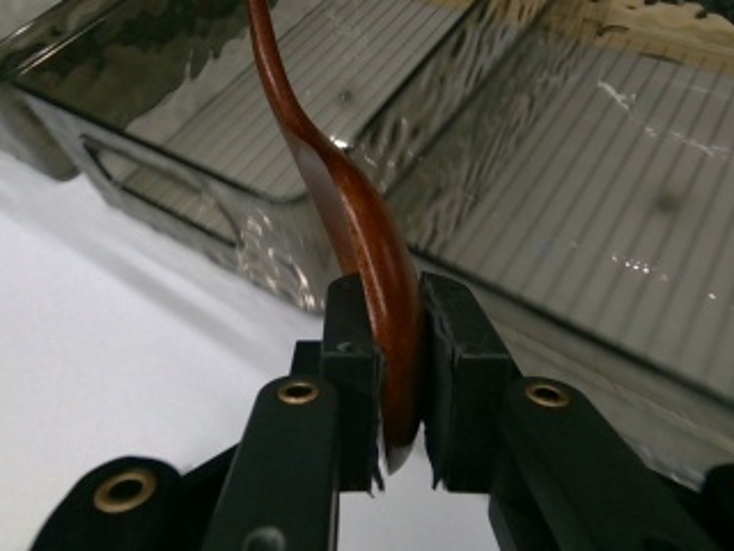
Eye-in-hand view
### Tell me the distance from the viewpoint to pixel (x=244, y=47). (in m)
0.323 m, roughly.

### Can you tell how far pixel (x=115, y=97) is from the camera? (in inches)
About 10.4 in.

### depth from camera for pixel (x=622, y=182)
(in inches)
Roughly 9.6 in from the viewpoint.

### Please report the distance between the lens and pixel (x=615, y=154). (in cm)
About 25.3 cm from the camera.

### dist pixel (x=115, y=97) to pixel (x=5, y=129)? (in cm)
My estimate is 5.7 cm.

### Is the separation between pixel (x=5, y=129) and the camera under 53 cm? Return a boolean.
True

